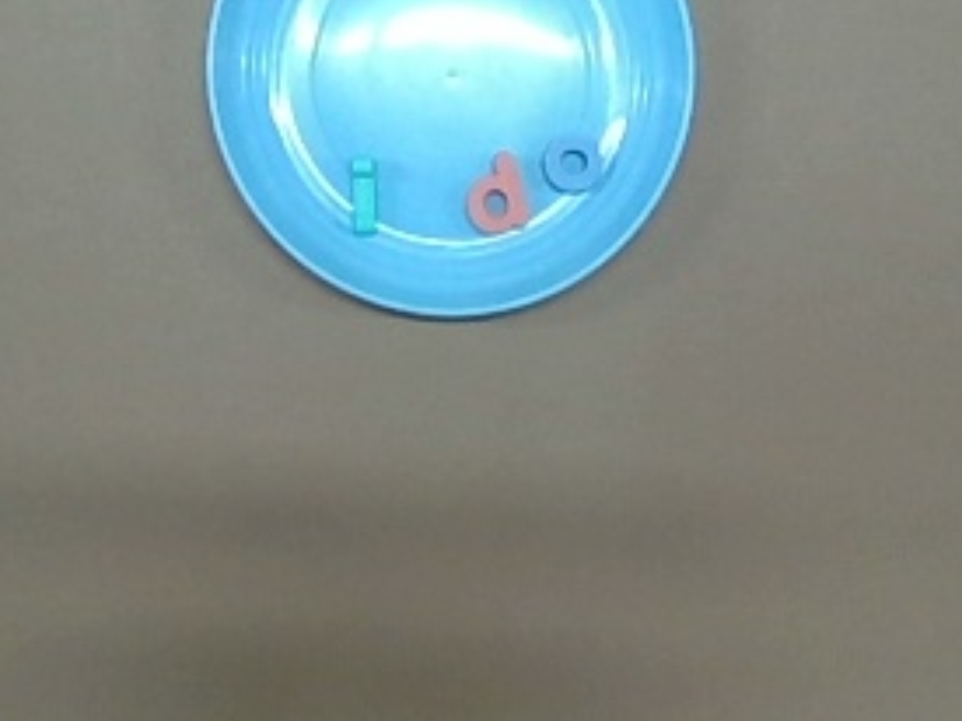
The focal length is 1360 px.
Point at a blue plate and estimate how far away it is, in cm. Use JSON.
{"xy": [453, 71], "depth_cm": 56.6}
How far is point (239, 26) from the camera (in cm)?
54.9
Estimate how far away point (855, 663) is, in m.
0.609
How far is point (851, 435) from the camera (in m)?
0.598
